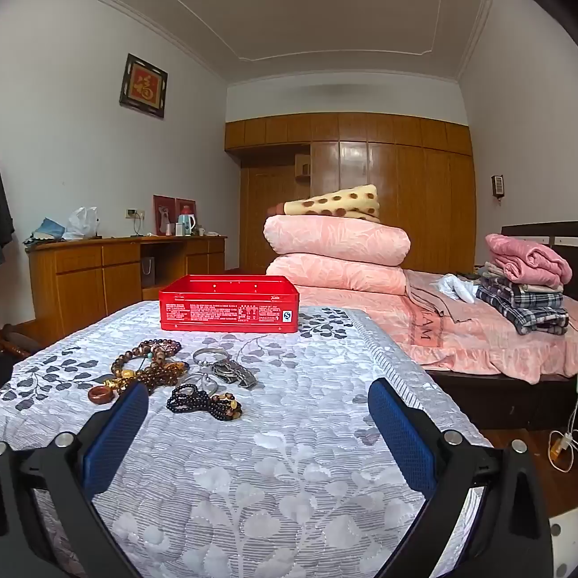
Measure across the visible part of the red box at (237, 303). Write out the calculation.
Real size: about 23.6 cm
Edge pixels: (159, 302), (298, 304)
Size in pixels = sqrt((298 - 159)^2 + (304 - 302)^2) = 139 px
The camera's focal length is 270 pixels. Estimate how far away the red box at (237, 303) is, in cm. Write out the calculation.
Distance = focal length * real size / size in pixels = 270 * 23.6 / 139 = 45.8 cm
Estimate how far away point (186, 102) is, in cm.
269.3
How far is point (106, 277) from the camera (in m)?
1.679
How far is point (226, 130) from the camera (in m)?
3.629
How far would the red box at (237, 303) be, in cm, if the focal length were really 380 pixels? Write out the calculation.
Distance = focal length * real size / size in pixels = 380 * 23.6 / 139 = 64.5 cm
